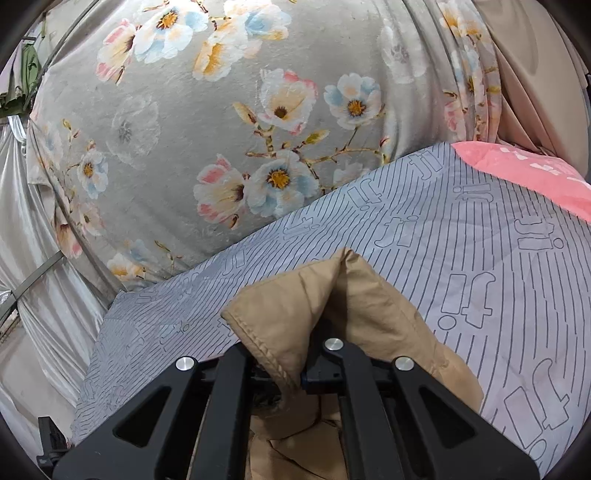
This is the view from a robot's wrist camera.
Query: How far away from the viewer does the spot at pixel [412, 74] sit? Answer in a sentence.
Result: It's roughly 0.455 m from the lens.
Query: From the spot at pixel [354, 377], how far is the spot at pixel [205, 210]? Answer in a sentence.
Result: It's about 0.664 m.
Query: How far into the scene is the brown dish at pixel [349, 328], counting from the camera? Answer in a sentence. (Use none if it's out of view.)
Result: none
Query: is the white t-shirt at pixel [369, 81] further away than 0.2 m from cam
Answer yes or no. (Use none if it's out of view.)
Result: none
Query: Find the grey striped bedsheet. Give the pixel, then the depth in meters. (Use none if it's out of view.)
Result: [461, 236], 0.329 m
